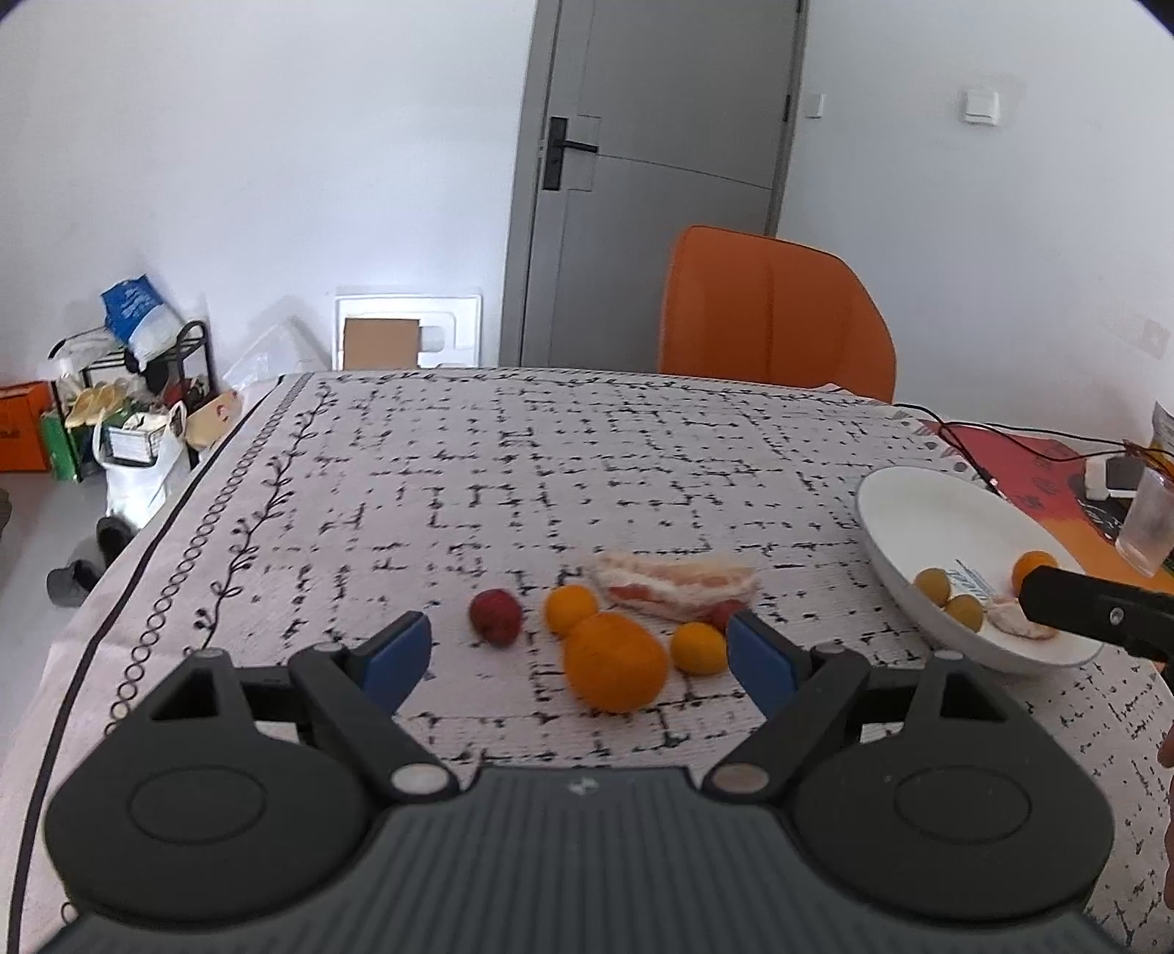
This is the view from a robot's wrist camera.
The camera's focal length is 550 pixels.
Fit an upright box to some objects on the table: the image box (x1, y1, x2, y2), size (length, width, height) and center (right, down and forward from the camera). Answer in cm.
1. dark red fruit: [469, 589, 522, 648]; [2.2, 1.3, 1.8]; [-3.9, 6.2, 22.6] cm

